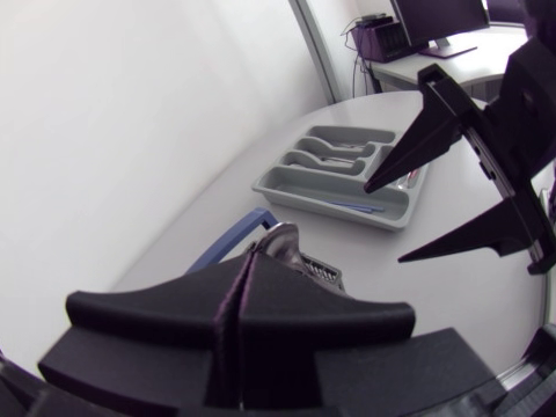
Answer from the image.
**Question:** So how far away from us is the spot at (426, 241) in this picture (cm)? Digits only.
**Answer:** 38.8

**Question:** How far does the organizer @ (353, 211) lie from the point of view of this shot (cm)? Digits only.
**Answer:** 44.6

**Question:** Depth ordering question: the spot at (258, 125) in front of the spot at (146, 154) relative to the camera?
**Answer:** No

